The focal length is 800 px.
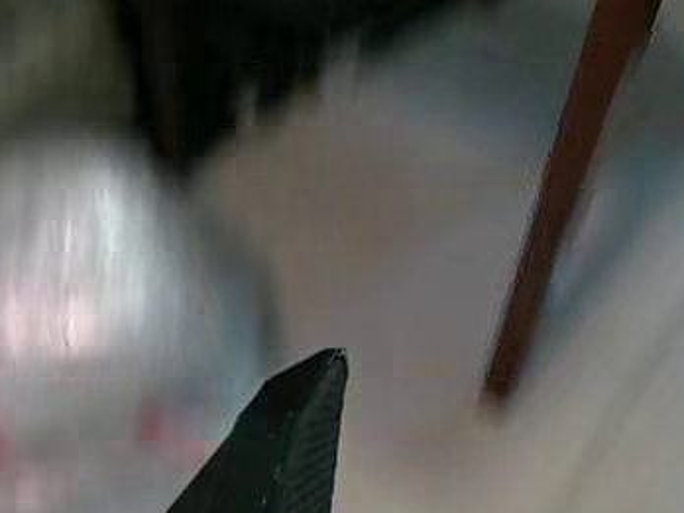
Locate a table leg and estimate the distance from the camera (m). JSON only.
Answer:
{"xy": [584, 128], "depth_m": 0.655}

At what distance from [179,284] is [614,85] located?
1.324 ft

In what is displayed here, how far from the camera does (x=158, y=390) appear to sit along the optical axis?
2.452 ft

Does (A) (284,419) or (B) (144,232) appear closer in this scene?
(A) (284,419)

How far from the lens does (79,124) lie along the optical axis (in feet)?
3.022

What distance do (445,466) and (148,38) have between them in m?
0.611

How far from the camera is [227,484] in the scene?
0.082 meters

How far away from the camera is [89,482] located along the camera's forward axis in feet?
2.553

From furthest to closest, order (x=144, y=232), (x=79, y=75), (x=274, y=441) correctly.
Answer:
(x=79, y=75), (x=144, y=232), (x=274, y=441)

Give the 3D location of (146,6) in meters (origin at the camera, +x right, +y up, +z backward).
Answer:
(-0.225, 0.292, -0.988)

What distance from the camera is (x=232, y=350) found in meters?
0.849

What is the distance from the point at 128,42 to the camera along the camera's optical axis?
1.014 meters

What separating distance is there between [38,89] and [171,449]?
38.7 centimetres

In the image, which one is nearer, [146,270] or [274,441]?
[274,441]

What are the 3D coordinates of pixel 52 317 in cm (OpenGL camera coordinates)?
(-22.9, -4.9, -68.2)

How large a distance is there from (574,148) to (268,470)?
63.2 cm

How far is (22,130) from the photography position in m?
0.874

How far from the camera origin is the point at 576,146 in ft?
2.189
